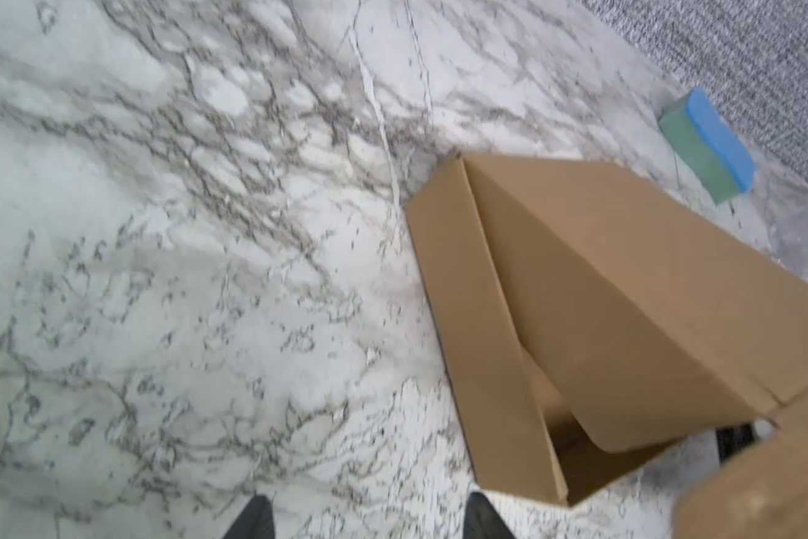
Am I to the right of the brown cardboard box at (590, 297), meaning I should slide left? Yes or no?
no
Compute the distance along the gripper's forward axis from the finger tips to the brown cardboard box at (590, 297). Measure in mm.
The axial distance from the jaws to the brown cardboard box at (590, 297) is 78 mm.
